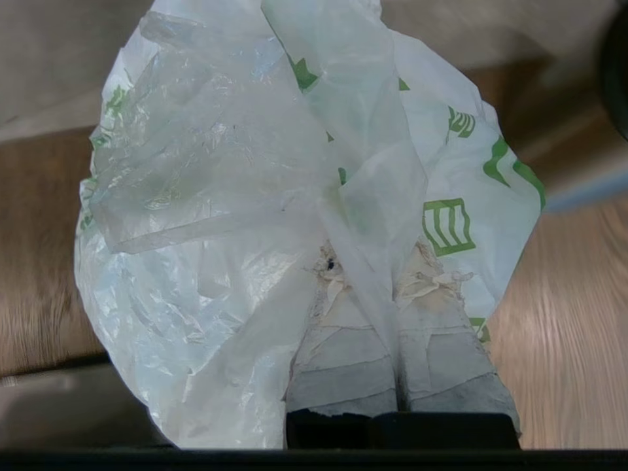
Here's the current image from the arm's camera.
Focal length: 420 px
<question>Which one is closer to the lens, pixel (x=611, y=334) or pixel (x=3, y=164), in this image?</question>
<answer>pixel (x=611, y=334)</answer>
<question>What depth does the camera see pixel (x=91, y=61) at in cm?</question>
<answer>~79.0 cm</answer>
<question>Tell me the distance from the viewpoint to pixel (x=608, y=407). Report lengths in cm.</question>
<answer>~69.6 cm</answer>
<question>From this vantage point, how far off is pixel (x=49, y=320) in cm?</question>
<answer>~77.9 cm</answer>
